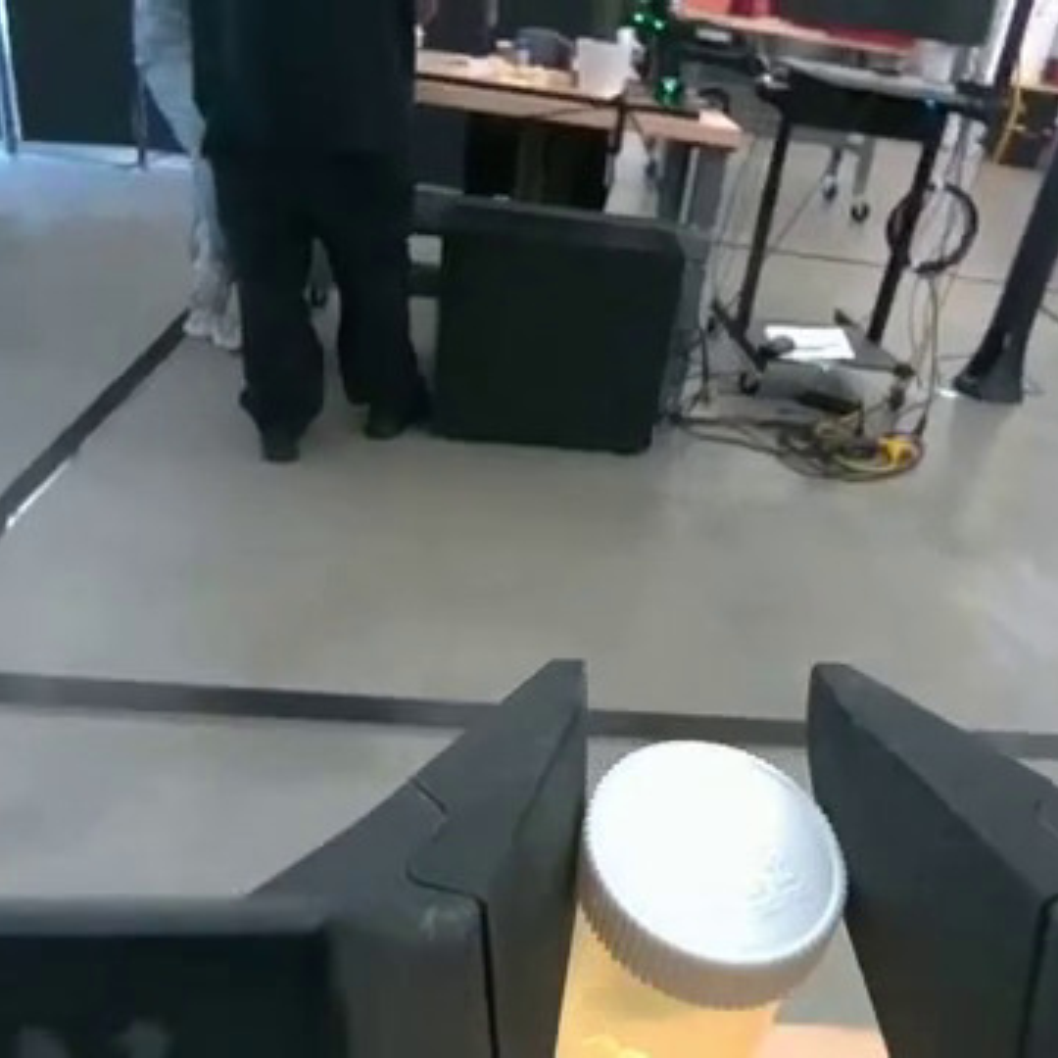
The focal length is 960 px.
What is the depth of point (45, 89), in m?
4.167
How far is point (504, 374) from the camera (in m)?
2.441
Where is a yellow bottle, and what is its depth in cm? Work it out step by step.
Location: (692, 956)
Edges: (580, 893), (840, 926)
Span in the image = √((840 − 580)² + (926 − 893)²) = 262 px
Physical span ≈ 2.4 cm
Depth = focal length × physical span / span in the image = 960 × 2.4 / 262 = 8.8 cm
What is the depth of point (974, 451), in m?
2.952
